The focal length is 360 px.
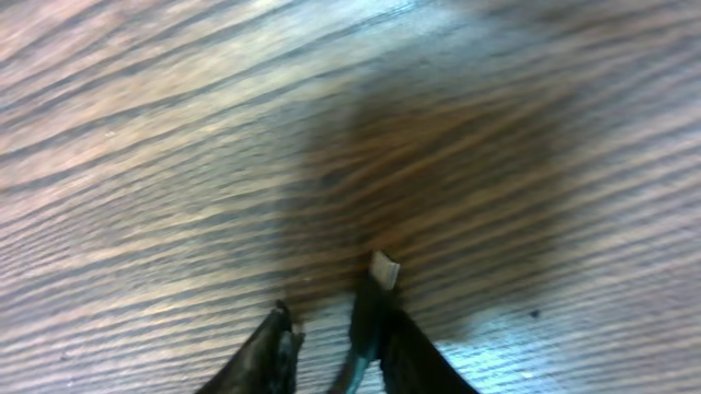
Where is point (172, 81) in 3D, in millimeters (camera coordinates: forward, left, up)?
(90, 44, 29)

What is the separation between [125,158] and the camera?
0.098 metres

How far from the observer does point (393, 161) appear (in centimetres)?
8.6

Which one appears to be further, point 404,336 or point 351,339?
point 351,339

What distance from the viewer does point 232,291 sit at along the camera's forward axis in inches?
4.11

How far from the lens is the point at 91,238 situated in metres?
0.108

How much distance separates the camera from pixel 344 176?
0.089 meters

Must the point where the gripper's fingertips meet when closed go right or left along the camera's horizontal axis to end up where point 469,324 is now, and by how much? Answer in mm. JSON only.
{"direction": "right", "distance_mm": 33}

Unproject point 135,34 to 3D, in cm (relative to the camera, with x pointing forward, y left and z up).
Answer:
(8.8, 5.3, 4.0)

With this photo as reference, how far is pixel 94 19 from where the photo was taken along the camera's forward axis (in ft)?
0.291

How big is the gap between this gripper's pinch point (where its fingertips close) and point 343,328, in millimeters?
8

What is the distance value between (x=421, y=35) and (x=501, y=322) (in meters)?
0.074

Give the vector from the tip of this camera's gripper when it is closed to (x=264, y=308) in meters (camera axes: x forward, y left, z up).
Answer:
(0.009, 0.024, 0.002)

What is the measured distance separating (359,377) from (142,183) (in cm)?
8.3

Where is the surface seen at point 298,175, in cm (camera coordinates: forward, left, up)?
(9.1, 1.2, 0.5)

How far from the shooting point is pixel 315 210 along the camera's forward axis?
9.3cm

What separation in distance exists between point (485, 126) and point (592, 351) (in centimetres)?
6.6

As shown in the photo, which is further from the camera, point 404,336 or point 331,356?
point 331,356

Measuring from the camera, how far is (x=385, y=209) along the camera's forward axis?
90 mm

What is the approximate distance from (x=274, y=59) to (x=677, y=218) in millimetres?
99

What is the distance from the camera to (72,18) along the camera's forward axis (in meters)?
0.090

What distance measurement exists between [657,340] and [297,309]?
0.093 m

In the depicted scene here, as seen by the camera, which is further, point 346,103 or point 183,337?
point 183,337

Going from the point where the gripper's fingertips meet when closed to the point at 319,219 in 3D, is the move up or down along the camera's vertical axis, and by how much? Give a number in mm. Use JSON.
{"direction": "up", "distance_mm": 29}

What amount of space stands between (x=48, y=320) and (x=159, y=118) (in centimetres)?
8.6
